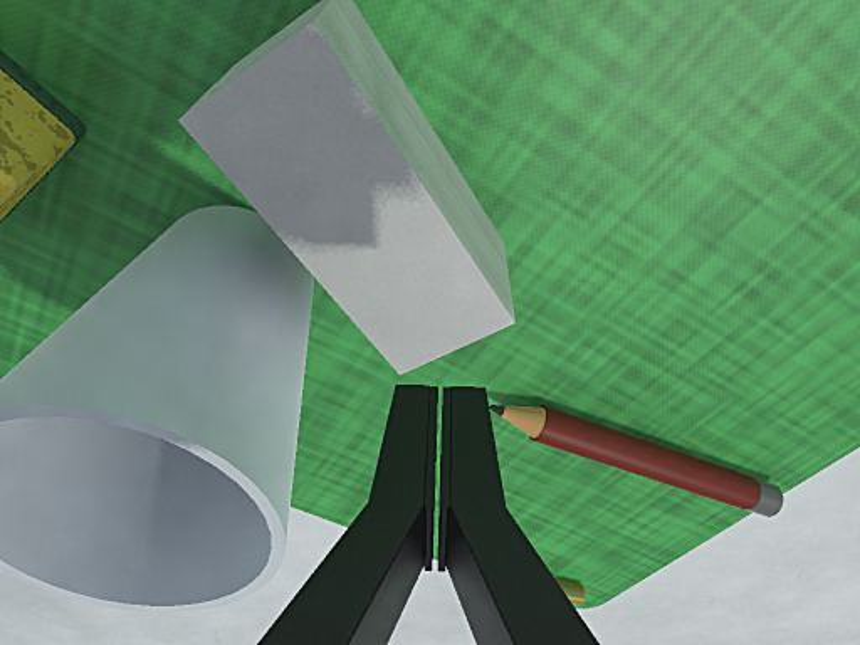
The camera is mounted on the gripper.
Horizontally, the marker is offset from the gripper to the right.
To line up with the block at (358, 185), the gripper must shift left.
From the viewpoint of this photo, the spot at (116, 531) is 162 mm away.
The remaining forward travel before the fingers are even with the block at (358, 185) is 55 mm.
